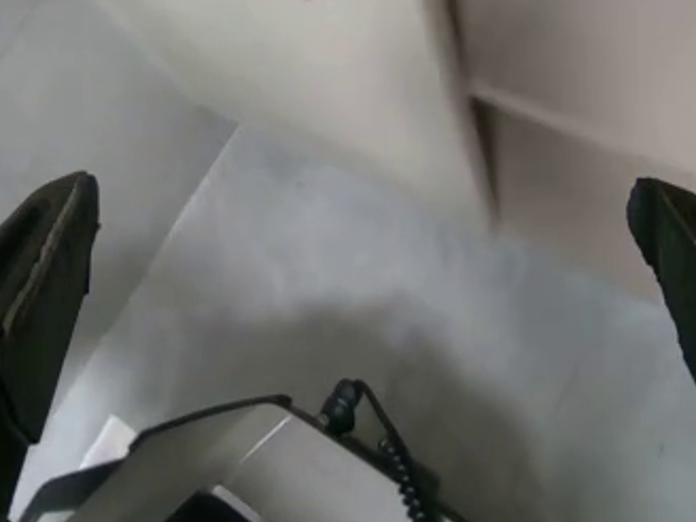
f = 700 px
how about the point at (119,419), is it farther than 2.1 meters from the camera No
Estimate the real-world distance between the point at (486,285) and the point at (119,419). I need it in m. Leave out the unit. 0.522
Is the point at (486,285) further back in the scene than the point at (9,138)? Yes
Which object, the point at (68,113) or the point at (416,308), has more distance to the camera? point at (416,308)
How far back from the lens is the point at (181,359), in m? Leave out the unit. 0.928
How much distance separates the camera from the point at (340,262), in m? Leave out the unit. 0.872
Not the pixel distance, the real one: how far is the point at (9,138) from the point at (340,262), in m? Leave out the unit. 0.404
